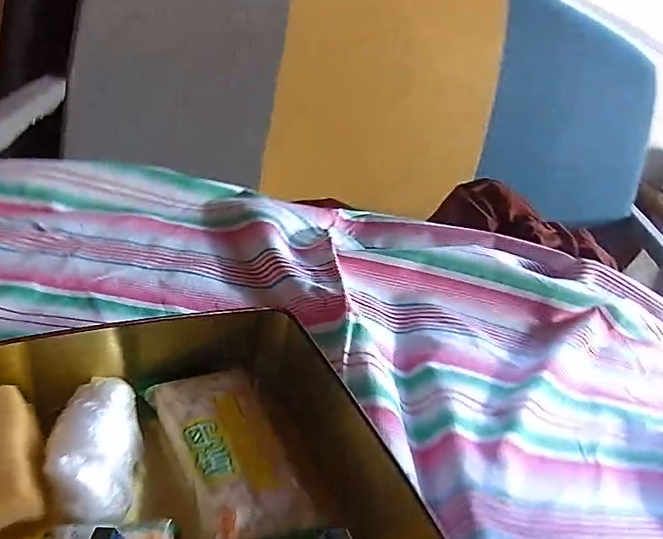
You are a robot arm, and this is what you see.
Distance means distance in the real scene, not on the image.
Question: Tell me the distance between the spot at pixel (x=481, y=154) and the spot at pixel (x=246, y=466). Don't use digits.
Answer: eighty-six centimetres

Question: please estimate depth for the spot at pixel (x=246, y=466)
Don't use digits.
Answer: twenty-two centimetres

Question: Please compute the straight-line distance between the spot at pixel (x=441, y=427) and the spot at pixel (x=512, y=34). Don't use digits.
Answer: eighty-five centimetres

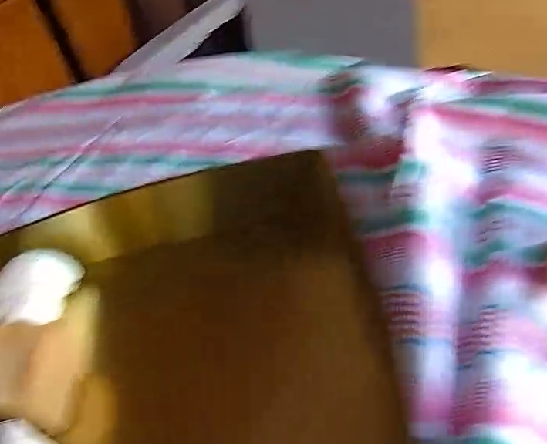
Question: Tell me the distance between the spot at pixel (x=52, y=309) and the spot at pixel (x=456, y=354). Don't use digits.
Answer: twenty-four centimetres

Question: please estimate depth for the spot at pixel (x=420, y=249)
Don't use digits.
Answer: twenty-seven centimetres

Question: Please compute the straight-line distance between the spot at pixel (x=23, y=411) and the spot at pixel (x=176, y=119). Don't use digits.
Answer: thirty-five centimetres

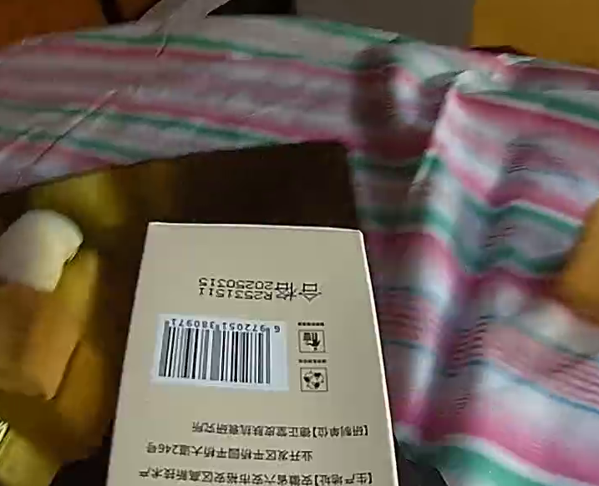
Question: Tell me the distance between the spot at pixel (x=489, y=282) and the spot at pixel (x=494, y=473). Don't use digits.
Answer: eleven centimetres

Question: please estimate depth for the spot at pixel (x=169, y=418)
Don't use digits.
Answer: eight centimetres

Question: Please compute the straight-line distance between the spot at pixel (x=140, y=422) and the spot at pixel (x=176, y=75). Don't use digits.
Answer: forty-nine centimetres

